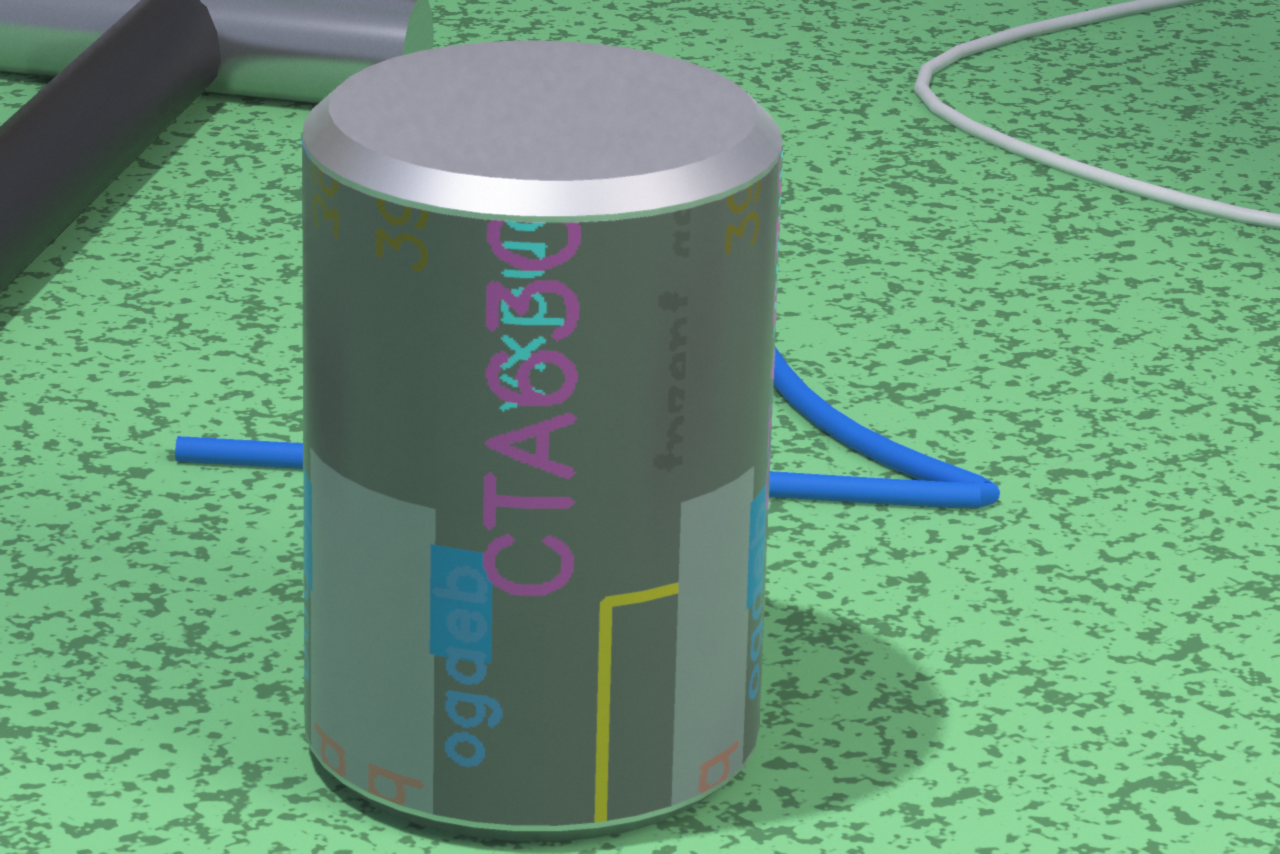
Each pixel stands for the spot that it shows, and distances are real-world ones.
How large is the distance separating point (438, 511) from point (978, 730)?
0.113 m

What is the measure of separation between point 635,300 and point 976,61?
0.413 m

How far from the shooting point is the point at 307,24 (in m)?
1.006

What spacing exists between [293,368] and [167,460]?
0.051m

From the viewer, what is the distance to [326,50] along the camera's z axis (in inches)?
39.57

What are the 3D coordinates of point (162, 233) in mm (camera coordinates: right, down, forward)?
(-101, -41, 943)

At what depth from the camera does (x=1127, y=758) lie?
28.80 inches

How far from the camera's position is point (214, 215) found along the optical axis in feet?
3.128

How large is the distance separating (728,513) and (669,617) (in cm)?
1.9

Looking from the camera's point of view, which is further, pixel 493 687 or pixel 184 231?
pixel 184 231

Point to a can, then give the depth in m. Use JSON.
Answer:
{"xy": [537, 434], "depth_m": 0.668}

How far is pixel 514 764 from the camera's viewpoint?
690 millimetres

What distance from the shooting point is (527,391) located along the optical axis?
66.5cm

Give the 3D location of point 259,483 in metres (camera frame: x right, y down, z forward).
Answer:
(-0.070, 0.010, 0.824)

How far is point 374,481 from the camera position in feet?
2.235

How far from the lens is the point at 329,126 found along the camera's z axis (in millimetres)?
678

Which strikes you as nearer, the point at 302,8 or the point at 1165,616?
the point at 1165,616

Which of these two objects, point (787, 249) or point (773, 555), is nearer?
point (773, 555)
